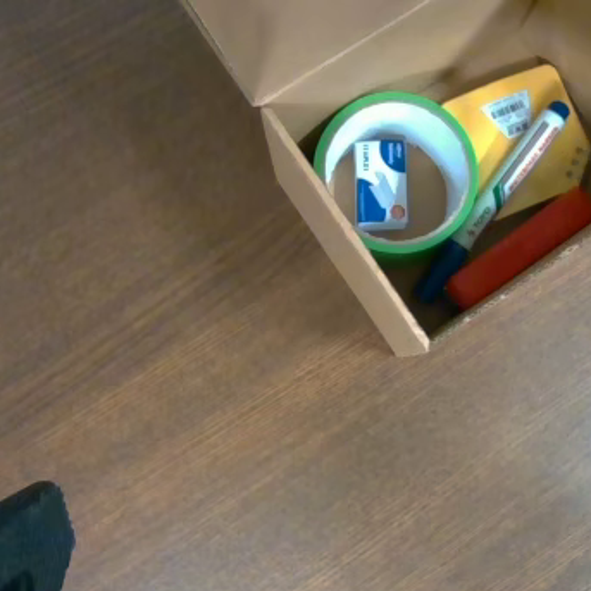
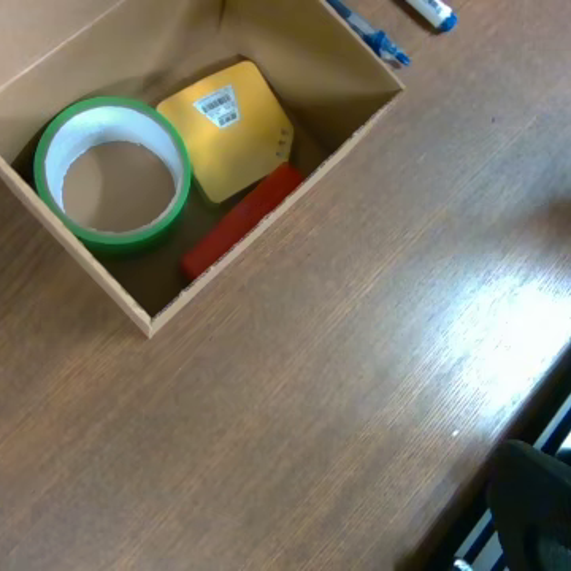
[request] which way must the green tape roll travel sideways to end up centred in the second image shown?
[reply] Right.
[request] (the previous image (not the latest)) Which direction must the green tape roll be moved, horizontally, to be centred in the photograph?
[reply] Left.
